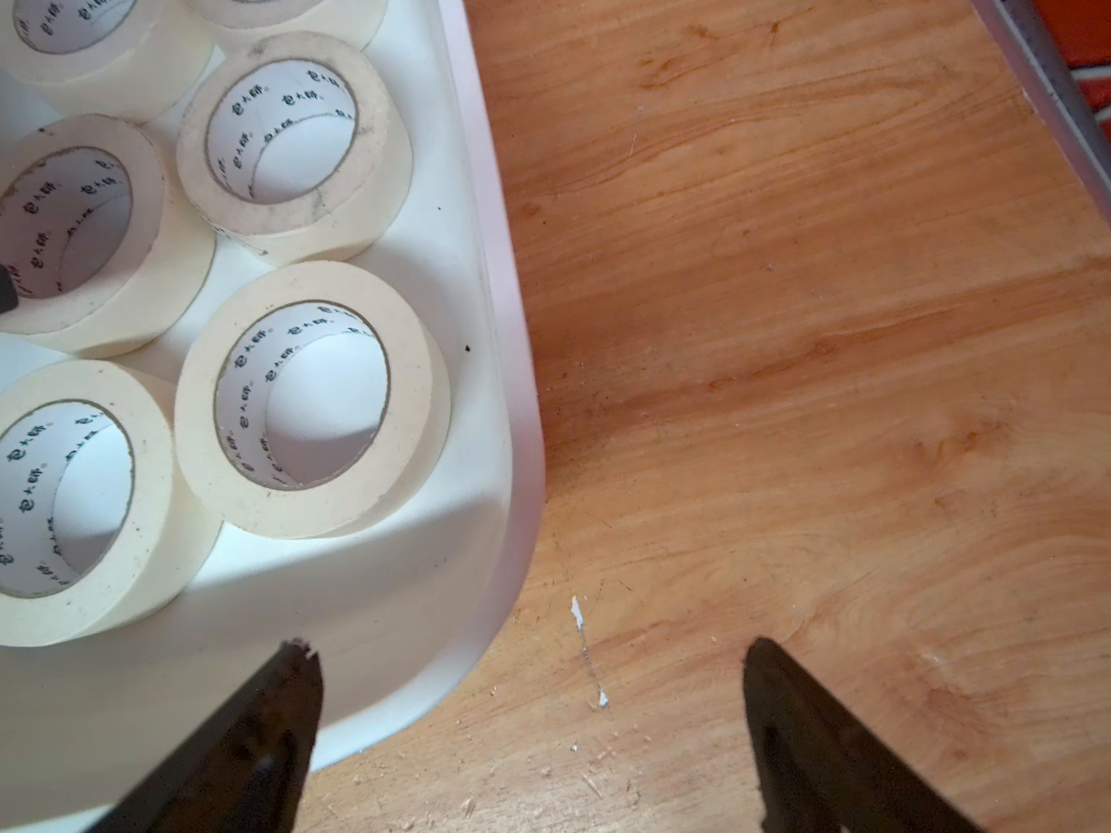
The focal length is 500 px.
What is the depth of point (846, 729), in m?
0.07
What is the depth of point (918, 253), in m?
0.25
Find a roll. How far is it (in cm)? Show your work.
Location: (73, 532)
Edges: (16, 383), (105, 629)
Size in the image = sqrt((105 - 16)^2 + (629 - 383)^2) = 262 px
Actual size ≈ 10.5 cm
Distance from the camera = focal length * actual size / size in the image = 500 * 10.5 / 262 = 20.0 cm
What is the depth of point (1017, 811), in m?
0.20
